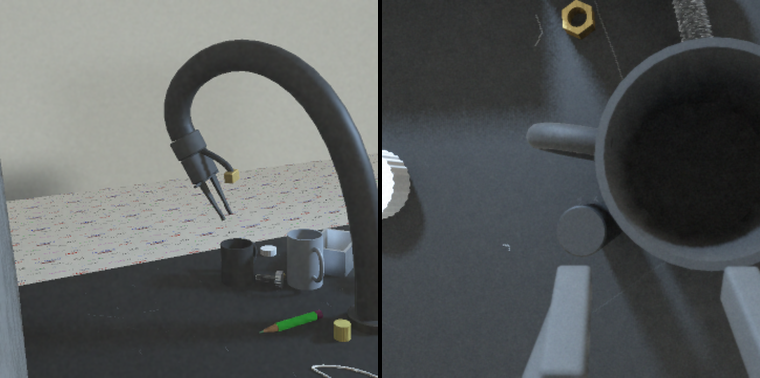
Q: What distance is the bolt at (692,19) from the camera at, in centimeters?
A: 19.5
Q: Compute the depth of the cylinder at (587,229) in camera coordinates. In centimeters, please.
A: 16.6
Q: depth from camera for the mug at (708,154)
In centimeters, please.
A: 21.4
